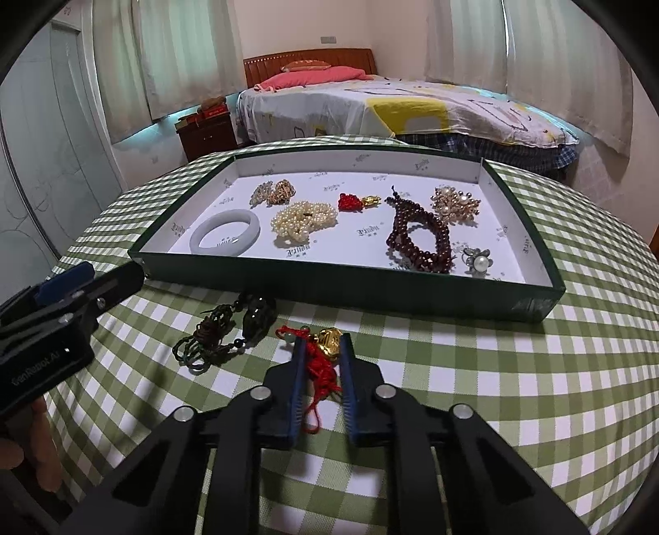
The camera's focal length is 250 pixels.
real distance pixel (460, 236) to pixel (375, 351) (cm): 12.7
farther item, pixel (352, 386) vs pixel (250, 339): pixel (250, 339)
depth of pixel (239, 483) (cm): 4.2
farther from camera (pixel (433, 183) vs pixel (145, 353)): pixel (433, 183)
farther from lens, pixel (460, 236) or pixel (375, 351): pixel (460, 236)
